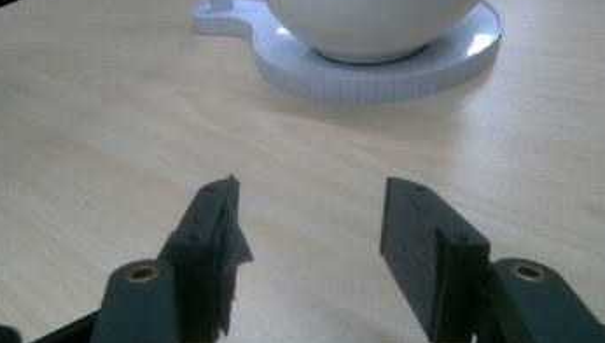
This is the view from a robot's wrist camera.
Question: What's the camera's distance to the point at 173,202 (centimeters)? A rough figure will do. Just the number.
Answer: 18

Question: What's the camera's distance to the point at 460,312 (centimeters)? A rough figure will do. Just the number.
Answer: 8

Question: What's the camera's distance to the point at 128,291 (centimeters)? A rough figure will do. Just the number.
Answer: 6

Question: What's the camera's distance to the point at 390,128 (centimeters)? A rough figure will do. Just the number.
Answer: 20

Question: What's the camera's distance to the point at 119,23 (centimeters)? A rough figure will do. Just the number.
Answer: 39

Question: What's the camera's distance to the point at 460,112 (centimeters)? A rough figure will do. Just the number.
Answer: 21

